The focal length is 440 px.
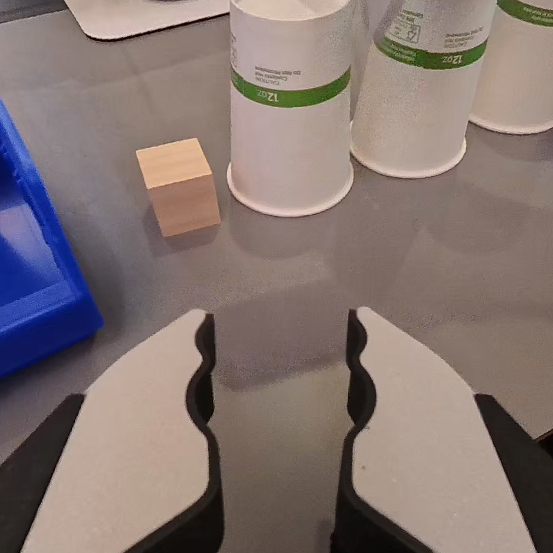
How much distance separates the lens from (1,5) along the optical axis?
1.728 feet

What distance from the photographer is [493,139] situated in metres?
0.36

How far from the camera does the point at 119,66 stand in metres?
0.44

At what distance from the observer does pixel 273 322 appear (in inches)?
9.80

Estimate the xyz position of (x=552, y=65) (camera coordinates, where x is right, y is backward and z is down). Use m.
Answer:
(0.191, -0.329, -0.139)

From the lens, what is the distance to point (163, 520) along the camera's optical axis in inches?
2.44

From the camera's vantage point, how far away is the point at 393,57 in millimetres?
290

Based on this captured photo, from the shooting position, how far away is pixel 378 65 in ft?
0.99

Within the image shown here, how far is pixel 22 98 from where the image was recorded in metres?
0.41

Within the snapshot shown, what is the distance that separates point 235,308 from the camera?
0.840 ft
